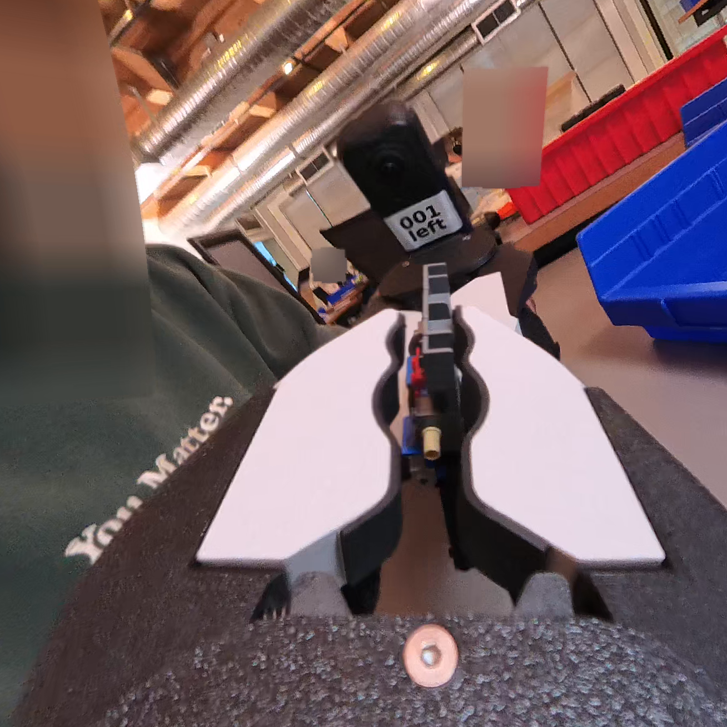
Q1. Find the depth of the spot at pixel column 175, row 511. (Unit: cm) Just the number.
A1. 7.7

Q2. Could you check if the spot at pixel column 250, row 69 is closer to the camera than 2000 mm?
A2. No

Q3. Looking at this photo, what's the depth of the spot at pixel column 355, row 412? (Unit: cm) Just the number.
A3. 9.0

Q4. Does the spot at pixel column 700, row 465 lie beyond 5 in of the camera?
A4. Yes

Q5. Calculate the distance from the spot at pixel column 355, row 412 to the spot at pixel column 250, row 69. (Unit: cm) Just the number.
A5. 427.3

